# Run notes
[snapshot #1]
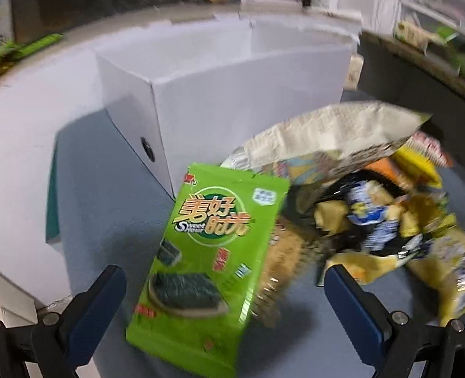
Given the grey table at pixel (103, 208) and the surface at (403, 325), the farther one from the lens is the grey table at pixel (103, 208).
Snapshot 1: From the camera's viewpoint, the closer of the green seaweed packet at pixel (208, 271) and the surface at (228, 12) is the green seaweed packet at pixel (208, 271).
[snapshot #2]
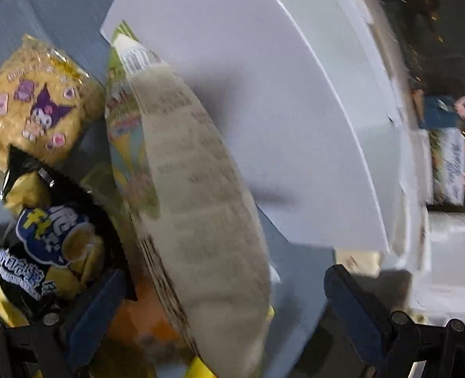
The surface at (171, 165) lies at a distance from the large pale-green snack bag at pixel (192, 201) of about 1.7 centimetres.
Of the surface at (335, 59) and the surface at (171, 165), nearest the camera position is the surface at (171, 165).
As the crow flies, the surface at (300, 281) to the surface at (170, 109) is 26.7 centimetres.
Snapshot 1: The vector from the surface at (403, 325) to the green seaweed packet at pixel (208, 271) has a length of 11.9 centimetres.
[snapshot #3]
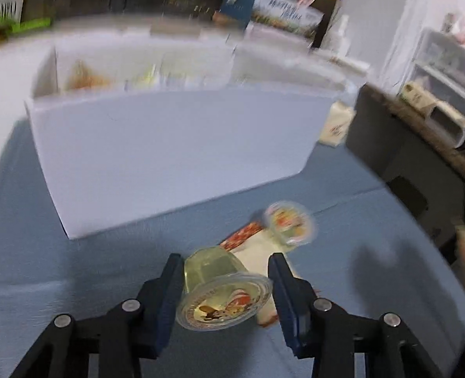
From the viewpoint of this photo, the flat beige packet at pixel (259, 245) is 19.0 centimetres away.
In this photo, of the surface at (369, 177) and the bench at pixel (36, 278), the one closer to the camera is the bench at pixel (36, 278).
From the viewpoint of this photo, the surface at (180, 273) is 10.5 centimetres away.
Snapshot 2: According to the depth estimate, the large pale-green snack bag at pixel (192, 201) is 8.9 centimetres from the camera.
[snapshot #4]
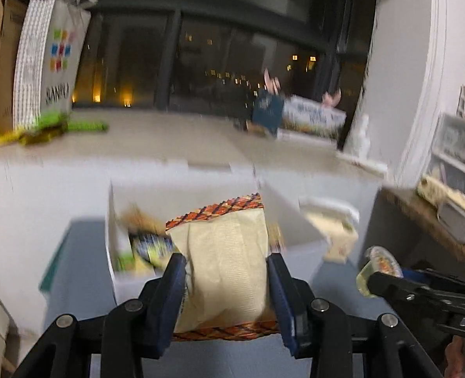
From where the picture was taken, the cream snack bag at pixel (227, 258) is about 11.7 centimetres away.
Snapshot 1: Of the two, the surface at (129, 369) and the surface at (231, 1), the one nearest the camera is the surface at (129, 369).
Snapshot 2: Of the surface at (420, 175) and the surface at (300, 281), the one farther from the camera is the surface at (420, 175).
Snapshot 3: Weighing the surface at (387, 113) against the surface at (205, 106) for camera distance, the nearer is the surface at (205, 106).
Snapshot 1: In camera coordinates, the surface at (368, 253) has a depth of 14.1 centimetres.
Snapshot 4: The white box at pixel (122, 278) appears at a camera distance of 19.3 centimetres.
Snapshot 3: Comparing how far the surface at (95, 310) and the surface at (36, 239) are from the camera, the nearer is the surface at (95, 310).
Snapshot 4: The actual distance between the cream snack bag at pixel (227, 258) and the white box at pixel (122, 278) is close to 13.3 centimetres.
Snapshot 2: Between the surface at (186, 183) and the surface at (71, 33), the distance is 14.7 centimetres.
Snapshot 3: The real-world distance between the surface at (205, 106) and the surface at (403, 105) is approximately 66.5 centimetres.
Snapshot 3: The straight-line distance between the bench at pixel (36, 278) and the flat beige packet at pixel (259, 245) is 18.3 centimetres.
